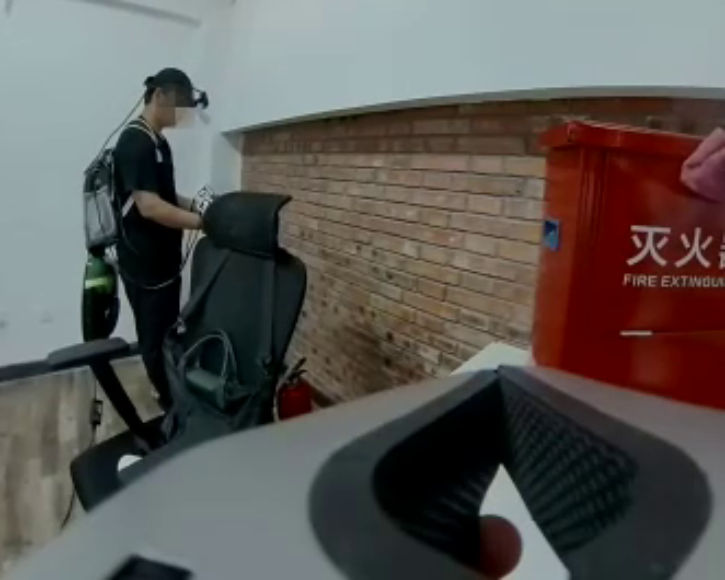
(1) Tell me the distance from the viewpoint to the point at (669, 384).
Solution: roughly 0.28 m
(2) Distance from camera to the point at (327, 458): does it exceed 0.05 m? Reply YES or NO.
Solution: YES
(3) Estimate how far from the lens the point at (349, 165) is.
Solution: roughly 1.33 m
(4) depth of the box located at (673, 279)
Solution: roughly 0.24 m
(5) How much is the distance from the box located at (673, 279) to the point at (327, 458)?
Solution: roughly 0.36 m
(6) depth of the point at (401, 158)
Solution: roughly 1.10 m
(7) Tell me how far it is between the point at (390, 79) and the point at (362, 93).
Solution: roughly 0.14 m
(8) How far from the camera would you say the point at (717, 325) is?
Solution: roughly 0.24 m
